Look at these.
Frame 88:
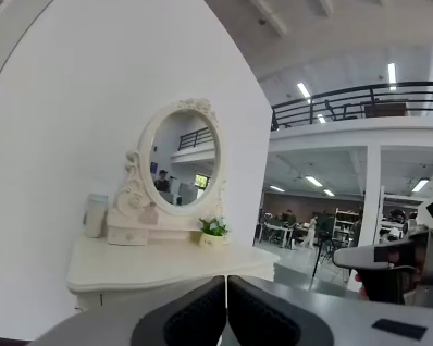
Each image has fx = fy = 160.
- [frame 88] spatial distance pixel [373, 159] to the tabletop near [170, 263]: 305.3 cm
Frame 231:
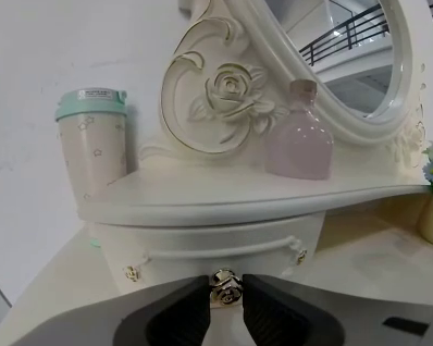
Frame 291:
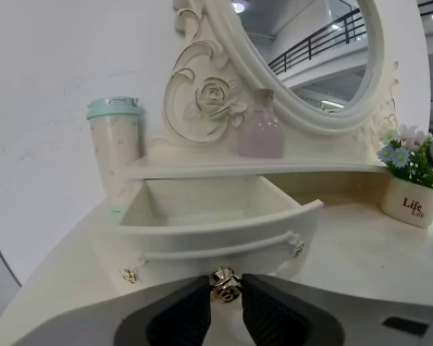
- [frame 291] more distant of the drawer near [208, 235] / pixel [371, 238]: pixel [371, 238]
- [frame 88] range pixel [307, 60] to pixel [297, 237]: 518.9 cm
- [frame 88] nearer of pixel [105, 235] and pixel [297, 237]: pixel [105, 235]
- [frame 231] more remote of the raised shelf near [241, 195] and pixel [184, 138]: pixel [184, 138]
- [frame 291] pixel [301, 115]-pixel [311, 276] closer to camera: pixel [311, 276]
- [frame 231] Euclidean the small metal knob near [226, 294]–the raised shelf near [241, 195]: 6.6 cm
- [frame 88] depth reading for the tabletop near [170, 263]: 53.0 cm
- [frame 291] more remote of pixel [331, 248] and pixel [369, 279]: pixel [331, 248]
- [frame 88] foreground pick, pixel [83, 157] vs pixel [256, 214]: pixel [83, 157]
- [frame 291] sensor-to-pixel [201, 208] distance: 20.4 cm
